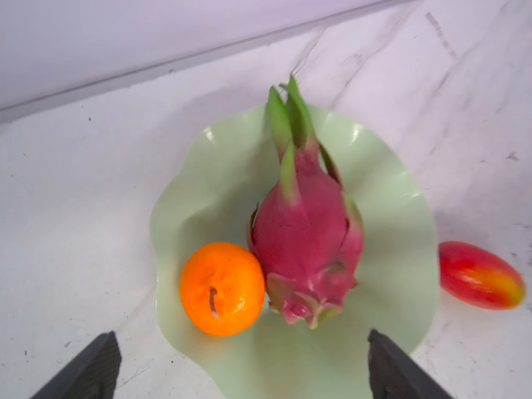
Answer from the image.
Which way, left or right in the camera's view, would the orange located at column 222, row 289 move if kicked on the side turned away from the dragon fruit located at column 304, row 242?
Right

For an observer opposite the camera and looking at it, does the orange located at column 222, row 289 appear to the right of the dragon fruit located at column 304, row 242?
Yes

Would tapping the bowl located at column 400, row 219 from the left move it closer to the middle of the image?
No

